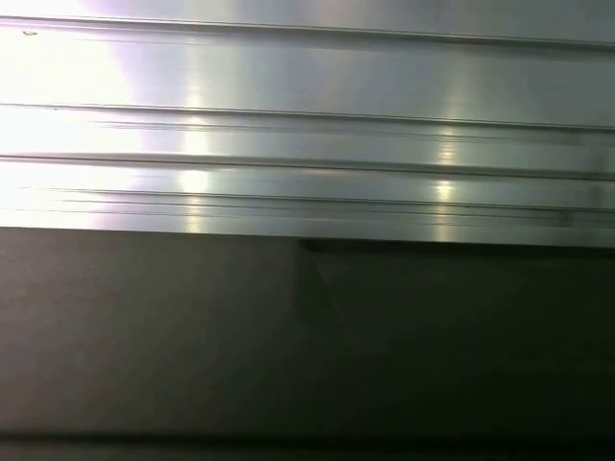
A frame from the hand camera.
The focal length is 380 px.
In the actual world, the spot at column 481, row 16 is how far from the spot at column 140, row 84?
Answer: 17.4 centimeters
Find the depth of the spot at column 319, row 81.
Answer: 19.7 centimeters
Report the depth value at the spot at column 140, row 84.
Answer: 19.6 centimeters
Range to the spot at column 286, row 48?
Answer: 19.2 centimeters
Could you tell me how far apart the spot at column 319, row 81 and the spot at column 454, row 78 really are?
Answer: 7.1 centimeters
